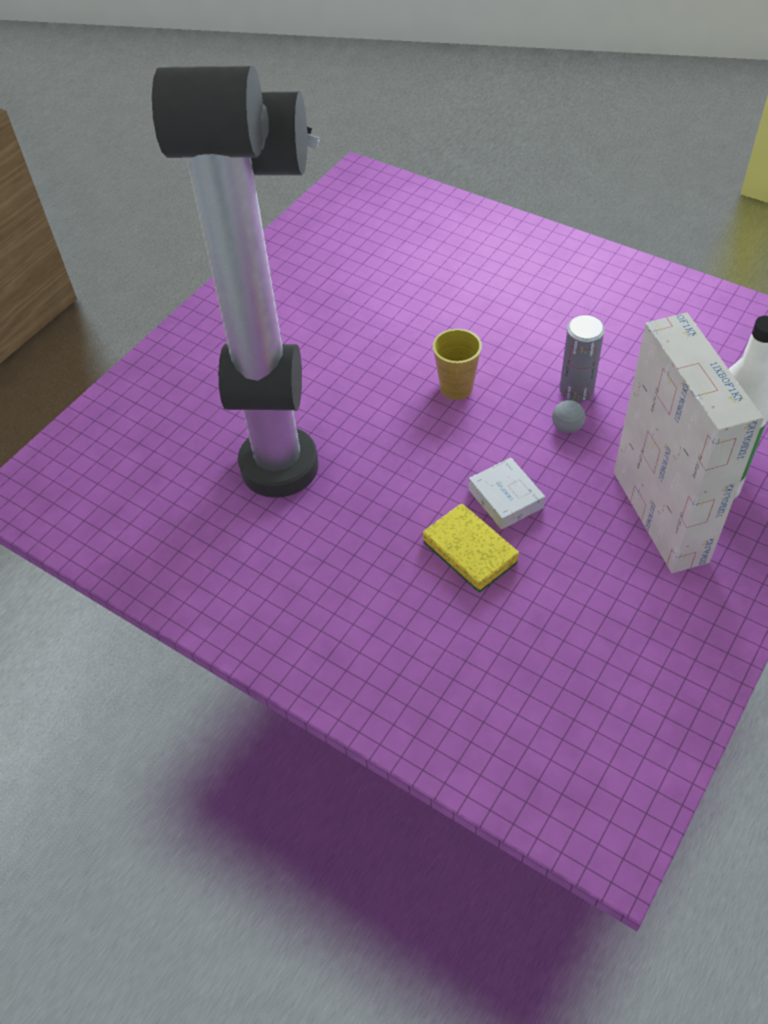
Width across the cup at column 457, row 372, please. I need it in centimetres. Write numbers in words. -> six centimetres
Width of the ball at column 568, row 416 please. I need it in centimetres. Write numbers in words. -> five centimetres
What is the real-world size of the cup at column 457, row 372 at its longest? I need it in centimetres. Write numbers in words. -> eleven centimetres
